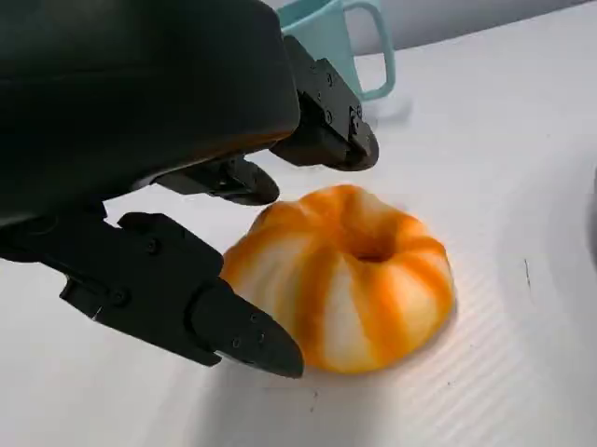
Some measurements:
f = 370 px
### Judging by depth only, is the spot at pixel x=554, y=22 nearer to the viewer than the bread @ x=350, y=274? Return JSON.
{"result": false}

